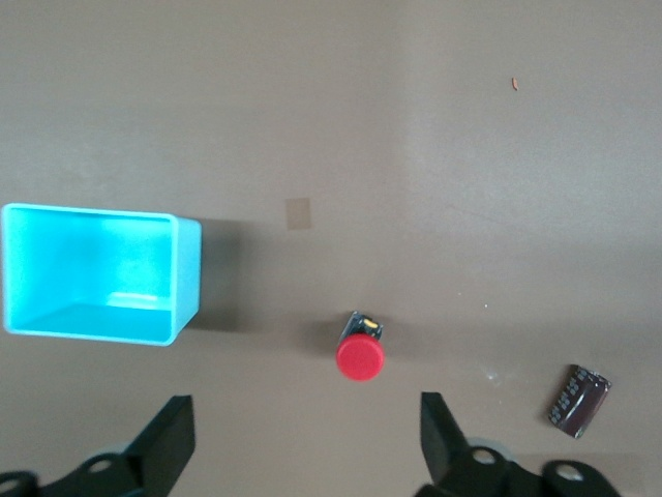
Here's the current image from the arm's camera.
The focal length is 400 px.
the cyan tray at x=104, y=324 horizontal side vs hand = left
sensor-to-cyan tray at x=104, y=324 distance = 35.9 cm
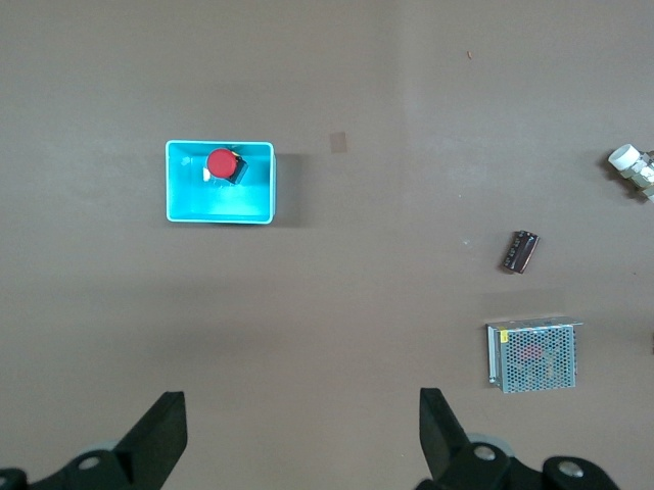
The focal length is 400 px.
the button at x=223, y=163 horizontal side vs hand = left
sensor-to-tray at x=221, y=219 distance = 54.4 cm
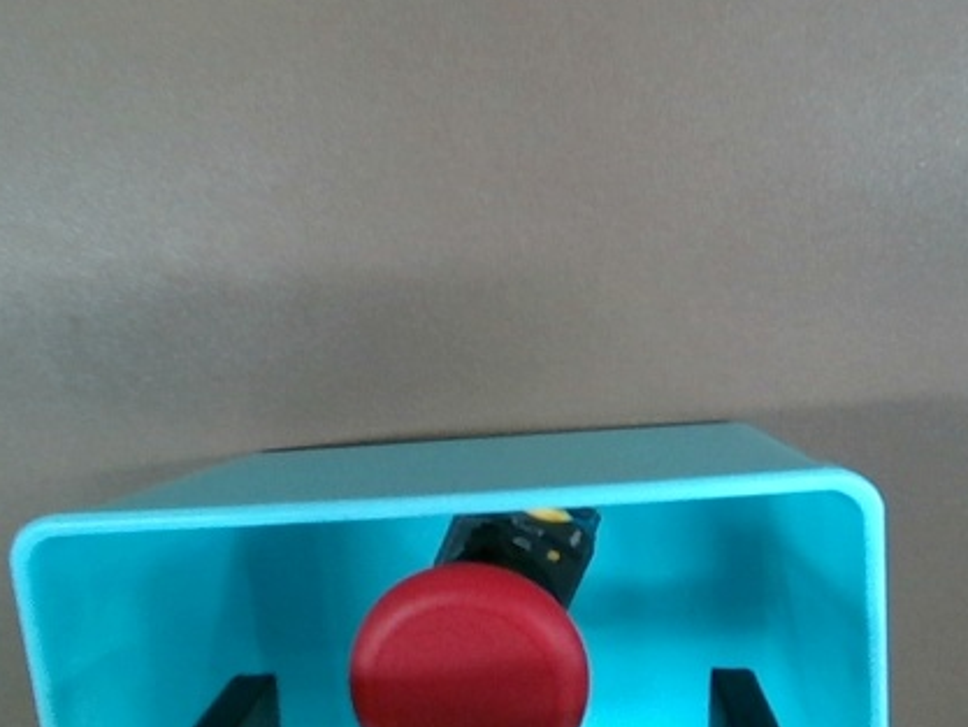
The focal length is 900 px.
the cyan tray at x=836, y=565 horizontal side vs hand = right
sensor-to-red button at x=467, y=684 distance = 14.1 cm
